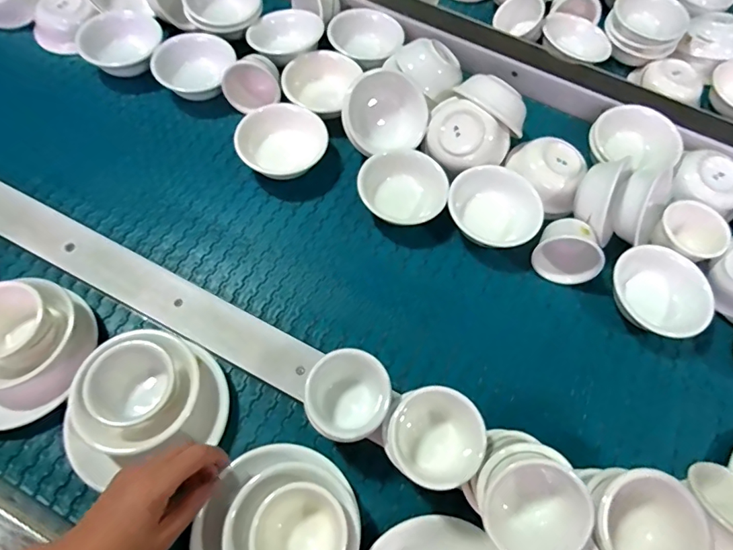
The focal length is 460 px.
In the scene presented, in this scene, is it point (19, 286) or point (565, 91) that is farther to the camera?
point (565, 91)

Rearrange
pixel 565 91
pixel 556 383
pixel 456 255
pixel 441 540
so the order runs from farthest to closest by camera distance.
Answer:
pixel 565 91 > pixel 456 255 > pixel 556 383 > pixel 441 540

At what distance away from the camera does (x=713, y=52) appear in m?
0.711

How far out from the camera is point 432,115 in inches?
23.96

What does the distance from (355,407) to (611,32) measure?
0.699 metres

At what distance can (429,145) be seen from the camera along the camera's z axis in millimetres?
603

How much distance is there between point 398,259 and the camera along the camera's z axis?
0.574 m

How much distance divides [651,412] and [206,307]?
517 millimetres

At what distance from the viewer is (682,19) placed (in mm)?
696

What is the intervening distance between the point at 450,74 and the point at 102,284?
0.518 meters

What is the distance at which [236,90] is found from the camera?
2.104ft

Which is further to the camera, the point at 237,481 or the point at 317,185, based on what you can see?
the point at 317,185

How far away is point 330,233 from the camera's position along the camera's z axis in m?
0.582

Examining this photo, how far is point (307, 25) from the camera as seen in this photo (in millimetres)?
692

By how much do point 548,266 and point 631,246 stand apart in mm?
103

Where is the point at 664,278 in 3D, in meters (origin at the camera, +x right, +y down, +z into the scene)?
(0.364, 0.003, 0.561)

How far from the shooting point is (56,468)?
1.504 ft

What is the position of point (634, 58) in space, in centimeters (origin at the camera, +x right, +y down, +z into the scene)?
(42.3, -34.2, 71.8)

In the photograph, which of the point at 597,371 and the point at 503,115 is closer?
the point at 597,371

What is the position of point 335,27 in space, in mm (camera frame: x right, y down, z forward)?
(-47, -373, 690)

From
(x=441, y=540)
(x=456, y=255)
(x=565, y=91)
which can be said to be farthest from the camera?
(x=565, y=91)

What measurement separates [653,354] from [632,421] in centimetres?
8.9

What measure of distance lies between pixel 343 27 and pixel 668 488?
0.688 metres
